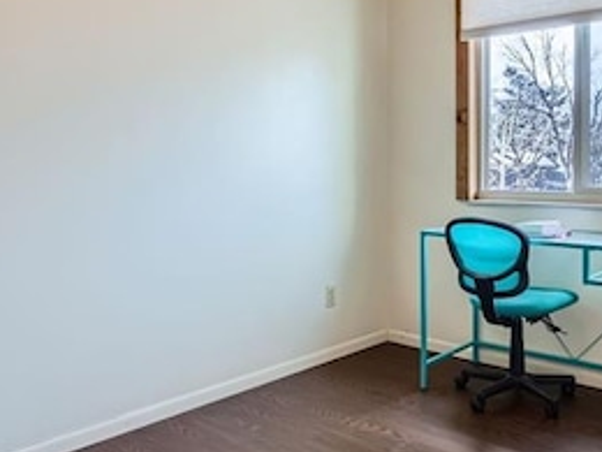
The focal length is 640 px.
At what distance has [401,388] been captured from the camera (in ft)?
10.9

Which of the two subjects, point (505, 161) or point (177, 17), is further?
point (505, 161)

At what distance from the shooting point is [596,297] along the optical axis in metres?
3.13

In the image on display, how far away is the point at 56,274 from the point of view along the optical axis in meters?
2.73

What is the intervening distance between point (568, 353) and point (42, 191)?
260cm

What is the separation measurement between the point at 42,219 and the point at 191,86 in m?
0.88

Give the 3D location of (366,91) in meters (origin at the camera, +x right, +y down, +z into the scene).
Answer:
(0.43, -0.84, 3.90)

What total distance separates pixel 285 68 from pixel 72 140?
4.00ft

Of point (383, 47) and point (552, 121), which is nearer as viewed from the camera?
point (552, 121)

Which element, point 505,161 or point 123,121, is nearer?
point 123,121

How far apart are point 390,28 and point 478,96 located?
774 mm

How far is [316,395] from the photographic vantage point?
3.29 metres

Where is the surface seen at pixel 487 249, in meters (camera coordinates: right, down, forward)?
(0.85, 0.10, 2.81)

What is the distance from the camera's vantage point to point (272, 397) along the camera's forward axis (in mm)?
3285

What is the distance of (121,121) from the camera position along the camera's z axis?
285 cm

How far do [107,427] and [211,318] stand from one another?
64 cm

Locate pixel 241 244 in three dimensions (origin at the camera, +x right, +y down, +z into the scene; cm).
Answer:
(-27, 8, 334)

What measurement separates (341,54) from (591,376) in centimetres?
225

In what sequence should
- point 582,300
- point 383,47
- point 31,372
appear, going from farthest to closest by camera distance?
1. point 383,47
2. point 582,300
3. point 31,372

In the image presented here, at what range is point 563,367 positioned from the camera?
10.8 feet

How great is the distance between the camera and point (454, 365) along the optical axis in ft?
12.0

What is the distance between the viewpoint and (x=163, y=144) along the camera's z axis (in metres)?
2.99

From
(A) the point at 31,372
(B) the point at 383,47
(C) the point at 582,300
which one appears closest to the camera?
(A) the point at 31,372
